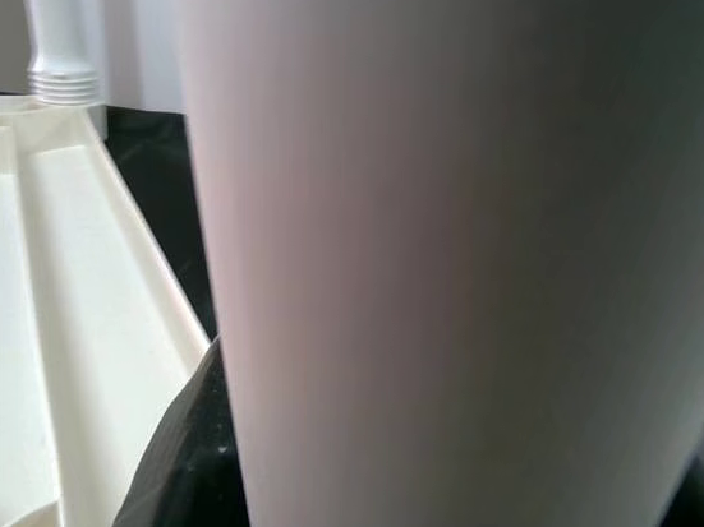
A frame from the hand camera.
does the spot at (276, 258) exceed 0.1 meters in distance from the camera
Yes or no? No
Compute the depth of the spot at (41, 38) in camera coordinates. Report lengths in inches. It's 16.0 inches away.
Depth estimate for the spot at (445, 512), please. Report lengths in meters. Approximately 0.062 meters.
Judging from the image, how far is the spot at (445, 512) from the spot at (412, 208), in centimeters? Estimated: 3.8 centimeters.
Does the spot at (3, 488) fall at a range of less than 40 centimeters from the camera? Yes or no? Yes
